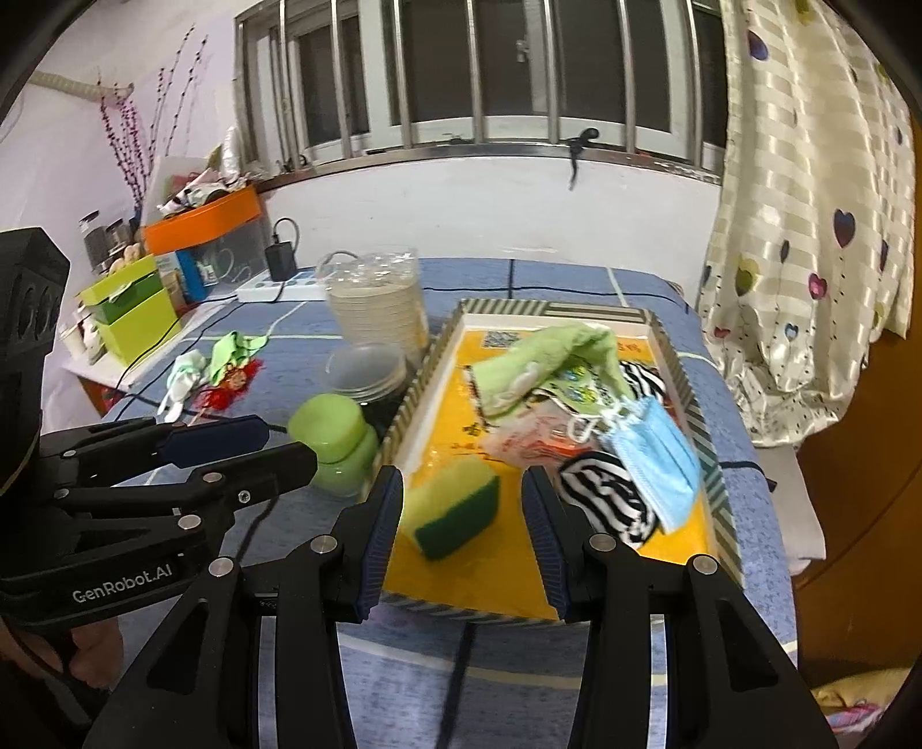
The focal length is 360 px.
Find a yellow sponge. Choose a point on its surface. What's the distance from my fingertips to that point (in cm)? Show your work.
Where the fingertips would meet: at (461, 484), depth ≈ 12.9 cm
Yellow sponge: at (446, 510), depth ≈ 17.5 cm
Ahead = object depth − fingertip depth = 17.5 − 12.9 = 4.6 cm
Right of the fingertips ≈ -0.7 cm
Down from the fingertips ≈ 2.7 cm
Straight-line distance = √(ahead² + right² + down²) = √(4.6² + (-0.7)² + 2.7²) = 5.4 cm
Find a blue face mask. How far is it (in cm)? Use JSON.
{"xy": [654, 451], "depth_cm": 18.7}
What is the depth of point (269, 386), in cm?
35.7
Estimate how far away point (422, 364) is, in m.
0.314
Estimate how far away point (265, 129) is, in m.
0.632
